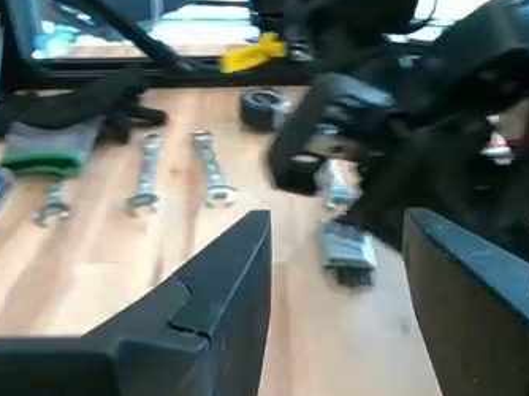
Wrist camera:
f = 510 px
(1) fingertips to the thin silver wrench near x=144, y=198 under 0.2 m?
[1] No [2] Yes
Solution: [1]
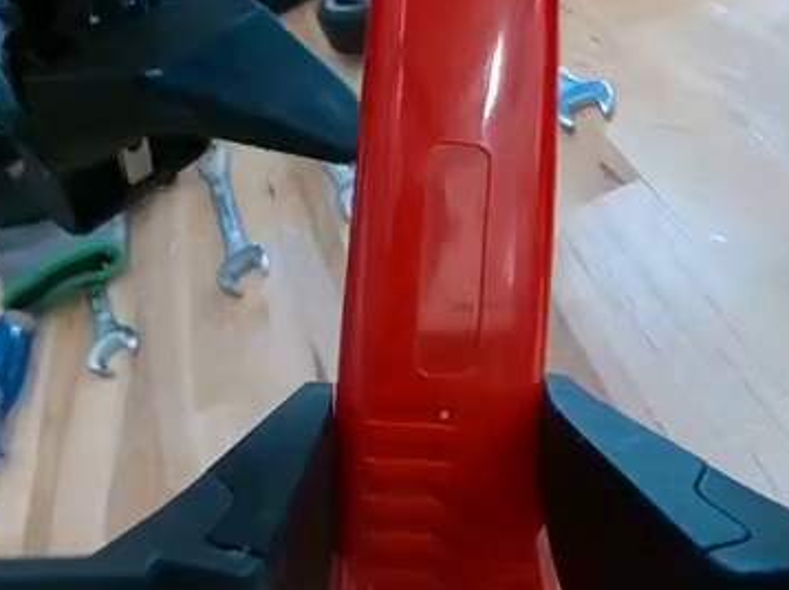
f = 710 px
(2) fingertips to the blue-handled screwdriver under 0.2 m?
[1] No [2] Yes
Solution: [1]
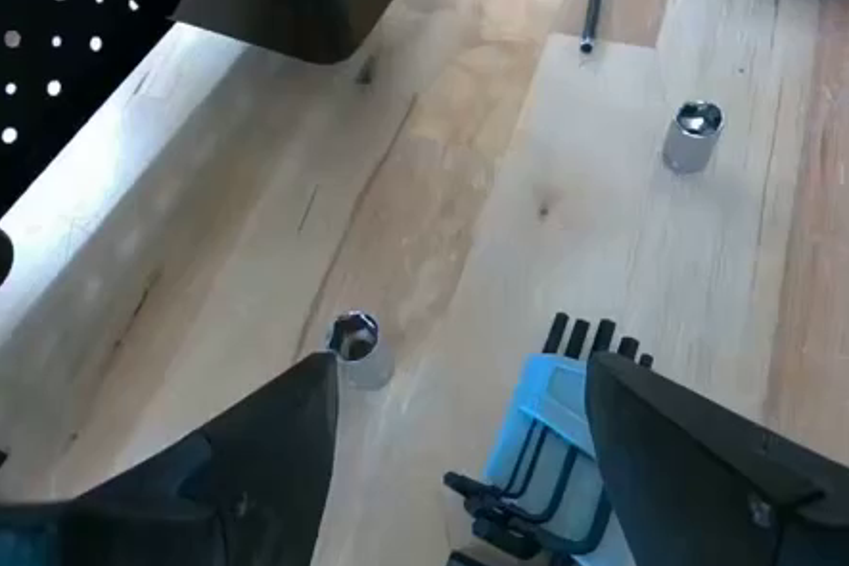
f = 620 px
(3) fingertips to the small steel socket near x=698, y=123 under 0.3 m?
[1] No [2] Yes
Solution: [2]
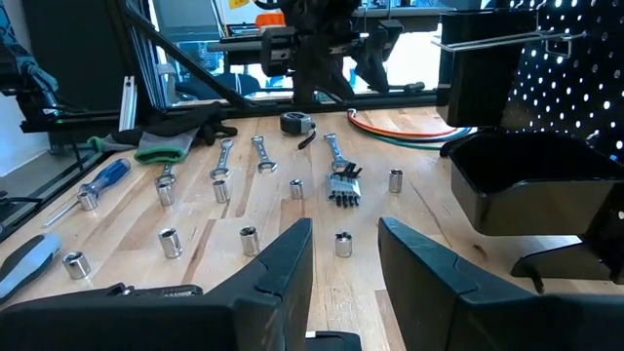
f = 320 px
(4) fingertips to the small silver socket near x=74, y=259 under 0.15 m?
[1] Yes [2] No
Solution: [2]
